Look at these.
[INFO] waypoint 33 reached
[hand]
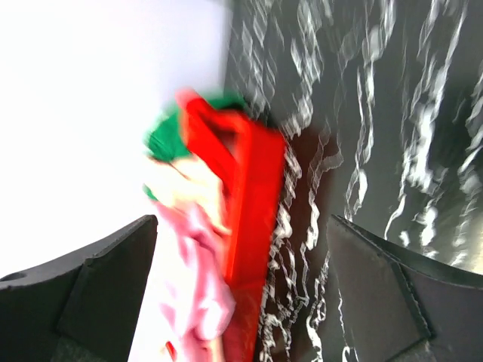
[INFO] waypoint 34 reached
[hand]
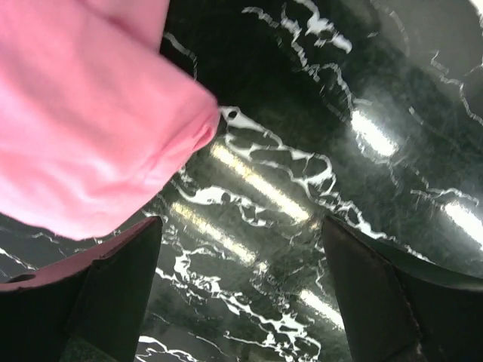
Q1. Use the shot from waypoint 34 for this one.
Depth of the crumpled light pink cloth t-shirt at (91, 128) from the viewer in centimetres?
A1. 15.9

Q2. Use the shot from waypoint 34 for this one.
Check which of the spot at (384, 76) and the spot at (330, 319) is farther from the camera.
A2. spot at (330, 319)

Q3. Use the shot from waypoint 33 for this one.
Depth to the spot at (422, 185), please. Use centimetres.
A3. 26.2

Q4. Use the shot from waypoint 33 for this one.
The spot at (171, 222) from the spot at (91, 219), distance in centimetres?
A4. 20.4

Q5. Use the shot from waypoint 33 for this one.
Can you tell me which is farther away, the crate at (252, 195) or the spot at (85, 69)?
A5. spot at (85, 69)

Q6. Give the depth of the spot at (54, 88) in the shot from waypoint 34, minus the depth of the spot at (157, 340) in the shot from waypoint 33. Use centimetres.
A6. -43.5

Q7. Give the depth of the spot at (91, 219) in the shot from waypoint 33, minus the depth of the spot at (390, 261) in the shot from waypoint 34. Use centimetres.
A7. 46.5

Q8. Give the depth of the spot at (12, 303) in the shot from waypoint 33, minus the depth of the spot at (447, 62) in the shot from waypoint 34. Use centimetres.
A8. -9.1

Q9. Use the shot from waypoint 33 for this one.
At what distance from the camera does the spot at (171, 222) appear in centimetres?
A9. 45.0

